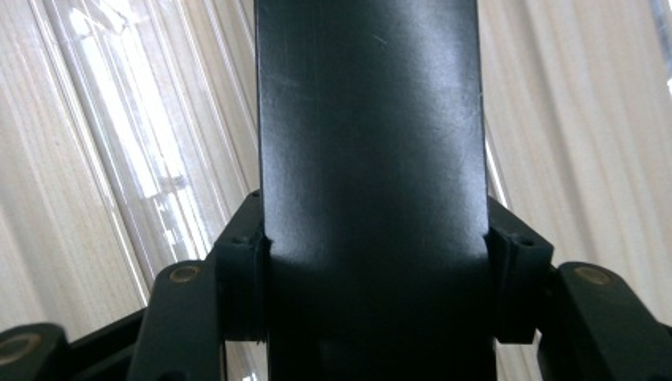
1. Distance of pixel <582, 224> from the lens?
149 millimetres
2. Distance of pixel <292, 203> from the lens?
75 millimetres
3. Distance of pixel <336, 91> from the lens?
75 millimetres
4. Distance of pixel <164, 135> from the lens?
133 millimetres
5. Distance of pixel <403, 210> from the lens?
74 millimetres
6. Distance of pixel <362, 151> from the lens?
74 millimetres
